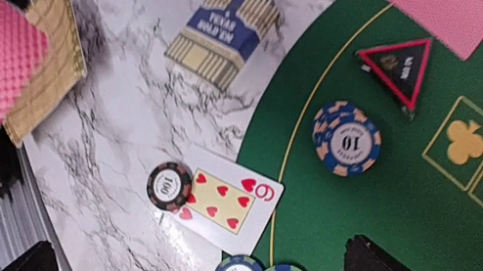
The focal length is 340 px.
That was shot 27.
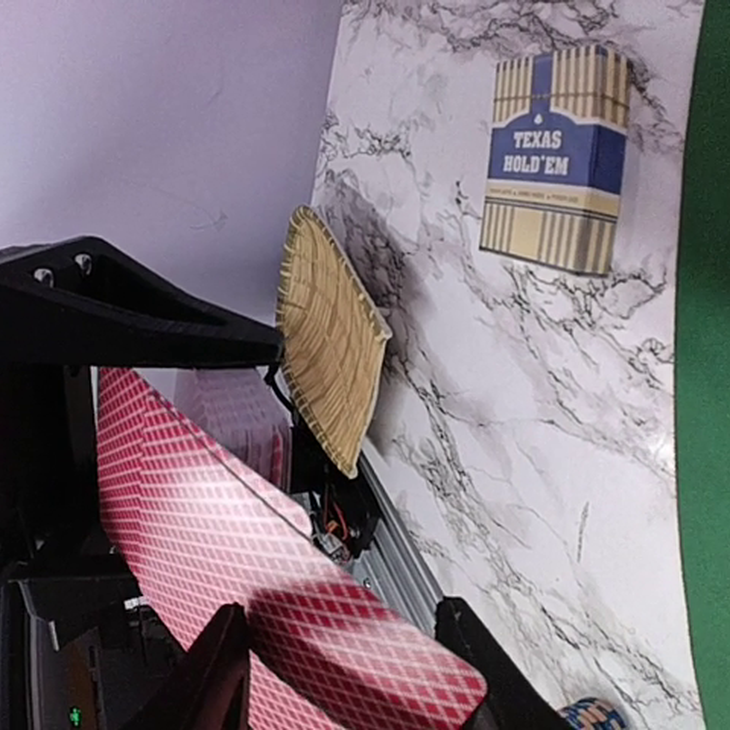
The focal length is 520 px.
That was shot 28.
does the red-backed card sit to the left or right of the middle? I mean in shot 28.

left

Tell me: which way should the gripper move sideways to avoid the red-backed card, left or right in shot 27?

left

